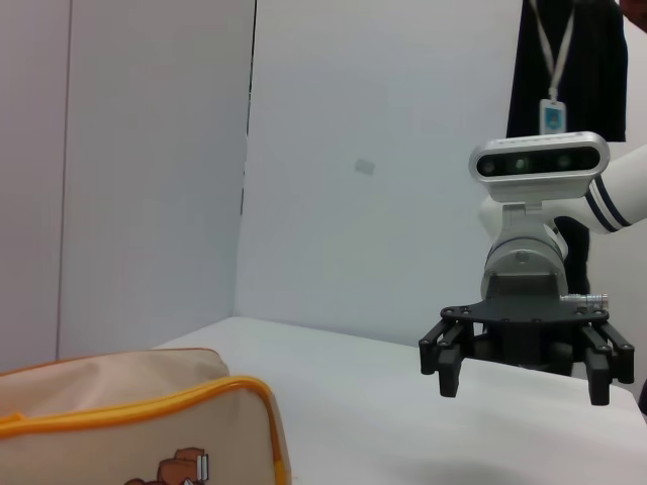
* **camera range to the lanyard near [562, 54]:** 34.3 in.
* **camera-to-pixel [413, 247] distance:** 36.9 in.
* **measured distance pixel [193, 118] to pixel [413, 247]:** 14.7 in.
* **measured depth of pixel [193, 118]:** 33.6 in.
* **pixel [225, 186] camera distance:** 38.0 in.
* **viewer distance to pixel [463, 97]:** 35.4 in.
